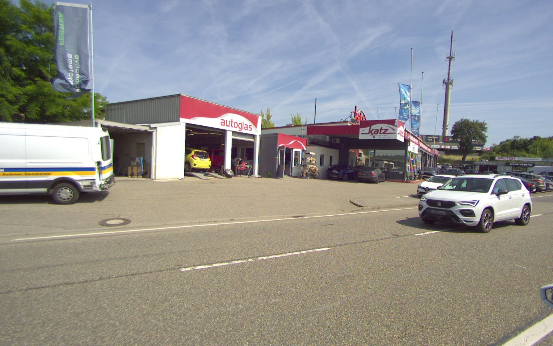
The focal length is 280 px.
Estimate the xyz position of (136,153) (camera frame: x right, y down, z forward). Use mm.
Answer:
(-8257, -1218, 16479)

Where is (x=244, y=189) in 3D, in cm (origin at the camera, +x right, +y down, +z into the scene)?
(-169, 71, 1430)

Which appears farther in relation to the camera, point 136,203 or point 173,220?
point 136,203

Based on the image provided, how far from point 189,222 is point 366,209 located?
7.18 metres

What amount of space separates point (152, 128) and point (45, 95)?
9.23 m

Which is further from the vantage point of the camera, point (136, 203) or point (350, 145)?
point (350, 145)

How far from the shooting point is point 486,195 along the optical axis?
8.35 m

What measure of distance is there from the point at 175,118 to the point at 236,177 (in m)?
5.14

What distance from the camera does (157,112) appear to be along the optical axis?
17.8 m

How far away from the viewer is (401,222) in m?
8.87

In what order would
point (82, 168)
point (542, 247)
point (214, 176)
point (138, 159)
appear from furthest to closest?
point (214, 176) > point (138, 159) > point (82, 168) > point (542, 247)

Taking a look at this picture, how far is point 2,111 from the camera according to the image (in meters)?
16.2

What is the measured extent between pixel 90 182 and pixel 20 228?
300 centimetres

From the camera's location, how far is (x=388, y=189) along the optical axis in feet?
64.8

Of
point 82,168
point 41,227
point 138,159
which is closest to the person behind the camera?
point 41,227

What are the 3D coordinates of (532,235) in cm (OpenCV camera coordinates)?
(646, 147, 722)

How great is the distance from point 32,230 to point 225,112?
14.5 metres

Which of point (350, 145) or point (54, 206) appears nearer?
point (54, 206)

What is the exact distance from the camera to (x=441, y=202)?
29.8 feet

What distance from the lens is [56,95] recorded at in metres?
18.8

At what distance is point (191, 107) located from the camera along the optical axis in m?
17.5

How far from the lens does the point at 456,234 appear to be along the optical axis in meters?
7.29

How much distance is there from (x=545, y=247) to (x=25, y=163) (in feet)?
45.9
